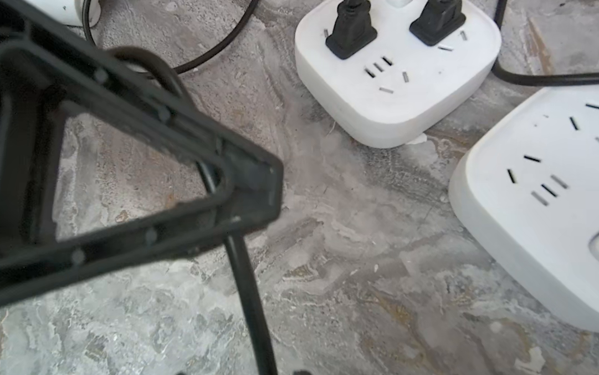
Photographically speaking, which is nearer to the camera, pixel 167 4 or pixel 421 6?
pixel 421 6

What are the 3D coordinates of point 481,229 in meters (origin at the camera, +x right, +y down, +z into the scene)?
(0.088, 0.019, 0.200)

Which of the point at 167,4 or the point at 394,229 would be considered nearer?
the point at 394,229

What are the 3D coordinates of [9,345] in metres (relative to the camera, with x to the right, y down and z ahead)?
(-0.171, 0.087, 0.197)

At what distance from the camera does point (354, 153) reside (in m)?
0.24

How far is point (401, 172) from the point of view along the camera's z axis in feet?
0.75

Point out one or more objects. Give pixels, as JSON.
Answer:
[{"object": "black cord", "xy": [253, 315]}]

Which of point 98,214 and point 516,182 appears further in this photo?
point 98,214

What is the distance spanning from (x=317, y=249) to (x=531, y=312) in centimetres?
10.6

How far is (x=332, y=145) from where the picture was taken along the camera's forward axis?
9.39 inches

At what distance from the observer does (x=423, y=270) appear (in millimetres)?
208

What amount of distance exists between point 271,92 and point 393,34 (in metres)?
0.08

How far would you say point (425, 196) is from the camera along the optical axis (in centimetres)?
22.4

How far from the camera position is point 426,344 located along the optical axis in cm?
19.4

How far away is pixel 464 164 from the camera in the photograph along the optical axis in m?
0.20

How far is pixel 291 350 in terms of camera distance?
0.634 ft

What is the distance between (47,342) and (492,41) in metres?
0.30

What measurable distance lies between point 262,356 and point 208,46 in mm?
235
